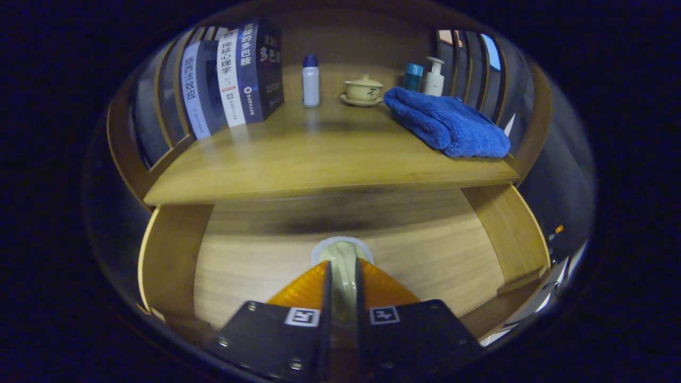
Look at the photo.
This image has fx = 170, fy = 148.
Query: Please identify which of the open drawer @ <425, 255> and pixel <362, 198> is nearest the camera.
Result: open drawer @ <425, 255>
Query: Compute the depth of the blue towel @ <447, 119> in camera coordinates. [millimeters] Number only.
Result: 158
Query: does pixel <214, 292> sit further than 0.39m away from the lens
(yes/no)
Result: no
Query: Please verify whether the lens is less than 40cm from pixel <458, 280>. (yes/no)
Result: yes
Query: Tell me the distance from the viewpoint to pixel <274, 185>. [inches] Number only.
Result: 6
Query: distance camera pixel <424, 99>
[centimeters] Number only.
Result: 21
